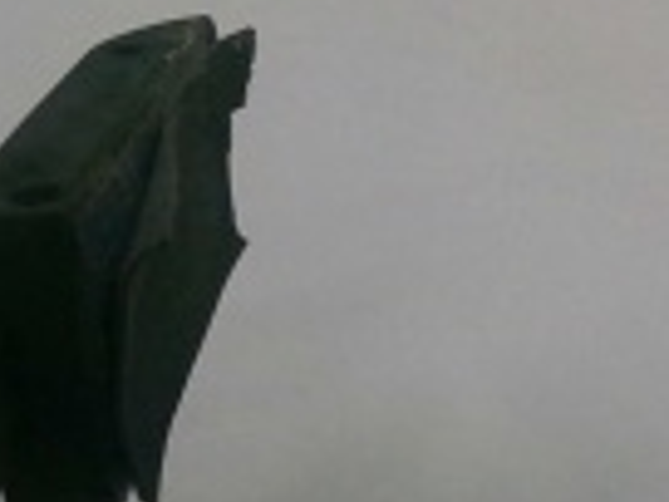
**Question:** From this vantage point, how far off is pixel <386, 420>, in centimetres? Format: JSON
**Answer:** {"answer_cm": 15.9}

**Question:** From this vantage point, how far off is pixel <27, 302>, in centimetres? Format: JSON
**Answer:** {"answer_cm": 8.0}

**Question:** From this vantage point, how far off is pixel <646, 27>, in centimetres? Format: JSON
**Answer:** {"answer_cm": 22.7}

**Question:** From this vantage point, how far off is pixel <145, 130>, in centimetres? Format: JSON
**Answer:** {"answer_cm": 9.0}

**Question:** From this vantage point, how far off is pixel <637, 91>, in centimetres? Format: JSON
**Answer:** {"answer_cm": 21.2}

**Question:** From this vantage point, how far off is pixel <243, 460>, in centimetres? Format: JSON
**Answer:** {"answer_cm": 15.4}

